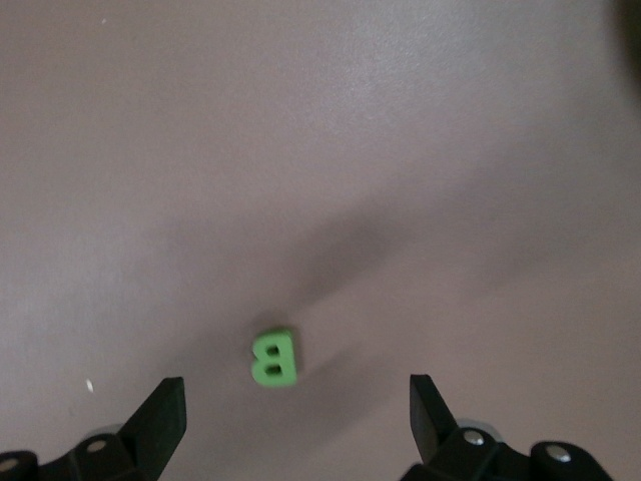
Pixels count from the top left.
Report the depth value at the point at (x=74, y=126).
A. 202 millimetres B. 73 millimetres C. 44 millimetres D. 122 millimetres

A. 202 millimetres

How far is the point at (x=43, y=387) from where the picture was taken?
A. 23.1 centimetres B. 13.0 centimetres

A. 23.1 centimetres

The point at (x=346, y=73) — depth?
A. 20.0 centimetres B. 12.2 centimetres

A. 20.0 centimetres

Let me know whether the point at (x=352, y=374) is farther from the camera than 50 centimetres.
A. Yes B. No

B. No

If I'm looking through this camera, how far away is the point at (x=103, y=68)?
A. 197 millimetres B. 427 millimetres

A. 197 millimetres

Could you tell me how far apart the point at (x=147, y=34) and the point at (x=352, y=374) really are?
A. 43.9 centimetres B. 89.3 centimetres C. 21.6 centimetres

C. 21.6 centimetres

